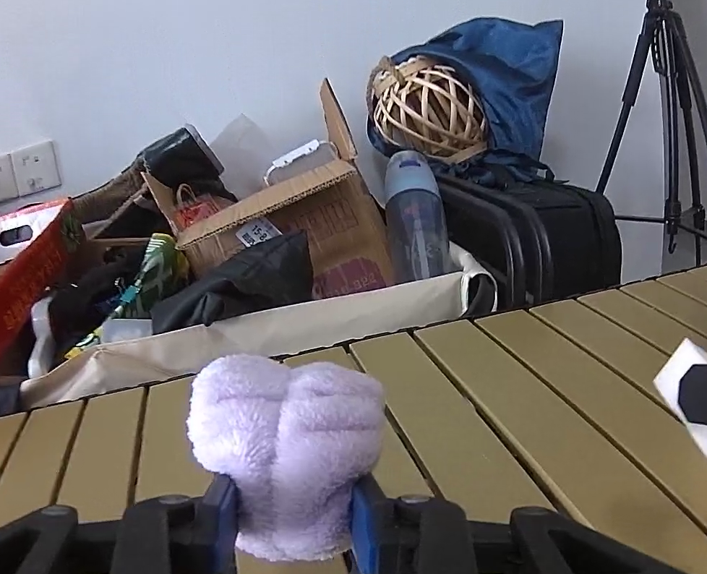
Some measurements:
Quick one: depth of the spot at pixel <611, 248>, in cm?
About 75.8 centimeters
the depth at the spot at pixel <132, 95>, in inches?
About 34.2 inches
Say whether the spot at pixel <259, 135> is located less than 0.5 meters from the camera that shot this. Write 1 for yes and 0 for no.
0
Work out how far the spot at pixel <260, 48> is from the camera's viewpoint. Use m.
About 0.904 meters
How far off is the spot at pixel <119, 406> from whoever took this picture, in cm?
About 41.5 centimeters
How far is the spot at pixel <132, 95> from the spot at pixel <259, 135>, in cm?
About 26.2 centimeters
